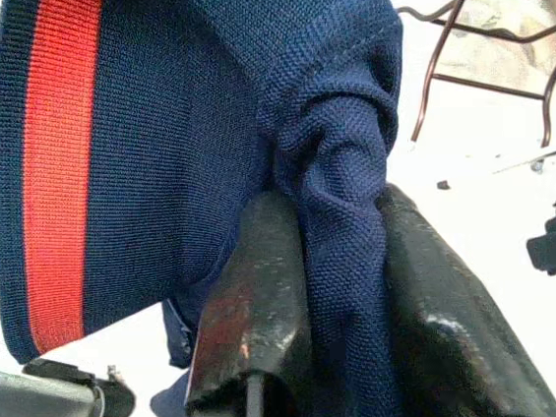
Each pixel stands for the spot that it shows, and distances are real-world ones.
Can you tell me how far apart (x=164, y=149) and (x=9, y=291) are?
0.05m

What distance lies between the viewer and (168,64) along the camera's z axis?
3.81 inches

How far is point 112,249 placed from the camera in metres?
0.11

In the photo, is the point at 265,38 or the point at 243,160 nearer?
the point at 265,38

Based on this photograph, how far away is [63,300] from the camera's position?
4.15 inches

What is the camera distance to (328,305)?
61mm

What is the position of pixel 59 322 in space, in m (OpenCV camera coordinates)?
(-0.059, 0.031, 0.107)

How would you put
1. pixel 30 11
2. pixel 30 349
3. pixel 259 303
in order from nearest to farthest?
pixel 259 303 < pixel 30 11 < pixel 30 349

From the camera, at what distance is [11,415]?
319mm

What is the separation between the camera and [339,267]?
0.201 feet

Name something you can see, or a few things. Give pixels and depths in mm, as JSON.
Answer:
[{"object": "shirt", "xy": [342, 157], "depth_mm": 67}]

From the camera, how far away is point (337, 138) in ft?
0.22

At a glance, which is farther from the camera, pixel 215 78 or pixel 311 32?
pixel 215 78

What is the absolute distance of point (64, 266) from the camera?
0.337 feet

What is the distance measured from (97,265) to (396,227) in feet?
0.26

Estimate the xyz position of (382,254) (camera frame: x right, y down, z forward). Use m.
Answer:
(0.016, 0.007, 0.062)
